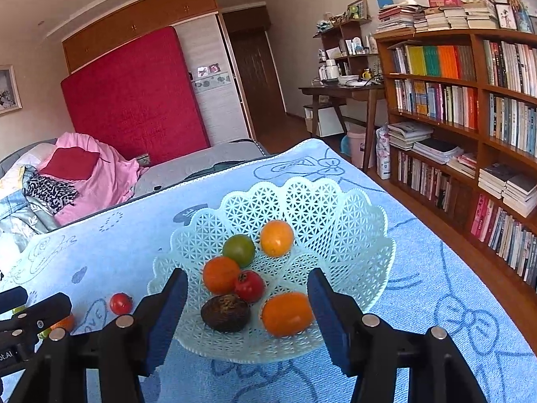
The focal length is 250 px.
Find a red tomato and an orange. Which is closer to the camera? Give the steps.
Red tomato: pixel (249, 284), depth ≈ 20.7 cm
Orange: pixel (278, 236), depth ≈ 24.7 cm
Compare the depths: 20.7 < 24.7
Answer: red tomato
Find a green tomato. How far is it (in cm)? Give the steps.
Position in the image: (238, 248)
Opposite edges: (227, 239), (253, 258)
Size in pixels = √((253 - 227)² + (258 - 239)²) = 32 px
Physical size ≈ 3.4 cm
Distance from the camera = focal length · physical size / size in pixels = 250 · 3.4 / 32 = 26.6 cm
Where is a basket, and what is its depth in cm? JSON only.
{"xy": [340, 229], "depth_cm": 23.7}
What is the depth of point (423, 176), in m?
1.32
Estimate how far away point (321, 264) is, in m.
0.23
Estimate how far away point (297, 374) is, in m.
0.15
